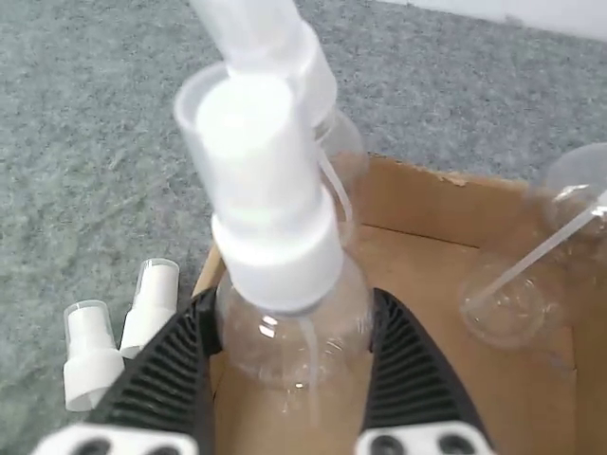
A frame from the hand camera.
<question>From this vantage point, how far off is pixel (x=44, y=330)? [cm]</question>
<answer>21.6cm</answer>
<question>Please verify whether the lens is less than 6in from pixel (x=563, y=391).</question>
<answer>no</answer>
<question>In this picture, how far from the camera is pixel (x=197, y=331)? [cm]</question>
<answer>11.3cm</answer>
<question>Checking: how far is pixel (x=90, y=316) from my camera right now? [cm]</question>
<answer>19.3cm</answer>
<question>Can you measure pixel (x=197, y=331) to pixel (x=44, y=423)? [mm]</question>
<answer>137mm</answer>
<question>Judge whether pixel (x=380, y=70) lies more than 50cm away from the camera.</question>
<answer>no</answer>
